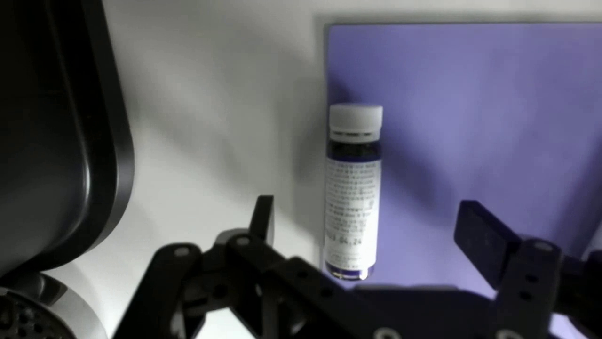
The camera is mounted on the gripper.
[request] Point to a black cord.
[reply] There isn't a black cord in this view.
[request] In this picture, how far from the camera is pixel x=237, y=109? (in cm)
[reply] Roughly 16.3 centimetres
